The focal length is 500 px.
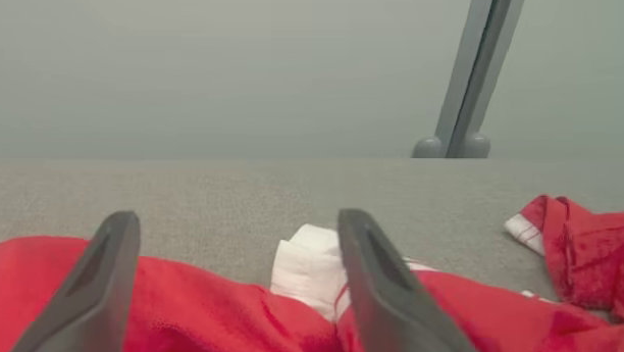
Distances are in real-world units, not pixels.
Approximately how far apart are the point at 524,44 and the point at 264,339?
0.644 metres

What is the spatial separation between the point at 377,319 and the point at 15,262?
0.217 metres

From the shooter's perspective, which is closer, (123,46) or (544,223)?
(544,223)

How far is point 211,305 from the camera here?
19.1 cm

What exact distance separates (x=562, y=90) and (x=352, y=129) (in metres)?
0.304

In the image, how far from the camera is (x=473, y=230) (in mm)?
338

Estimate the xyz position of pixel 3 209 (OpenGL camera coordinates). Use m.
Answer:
(-0.199, -0.022, -0.300)

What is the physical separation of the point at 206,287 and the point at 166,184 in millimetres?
171

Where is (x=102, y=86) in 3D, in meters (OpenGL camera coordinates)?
(-0.260, 0.112, -0.597)

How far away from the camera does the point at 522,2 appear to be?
672 millimetres

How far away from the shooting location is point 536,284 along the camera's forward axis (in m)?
0.294

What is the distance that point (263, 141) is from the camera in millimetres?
686

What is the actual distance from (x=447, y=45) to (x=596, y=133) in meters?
0.299

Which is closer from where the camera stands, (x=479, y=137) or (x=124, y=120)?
(x=124, y=120)

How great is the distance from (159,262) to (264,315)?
53mm

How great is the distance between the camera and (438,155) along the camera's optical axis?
772mm

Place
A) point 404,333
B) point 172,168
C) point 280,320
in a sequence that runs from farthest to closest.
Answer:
point 172,168
point 280,320
point 404,333

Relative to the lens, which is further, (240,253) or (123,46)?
(123,46)

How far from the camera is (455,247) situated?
0.318 m

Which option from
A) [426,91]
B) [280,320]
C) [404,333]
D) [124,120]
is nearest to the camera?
[404,333]

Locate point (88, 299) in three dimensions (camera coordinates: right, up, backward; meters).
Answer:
(-0.036, -0.020, -0.077)

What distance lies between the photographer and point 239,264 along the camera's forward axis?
27.7cm

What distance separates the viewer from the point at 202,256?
0.918 feet
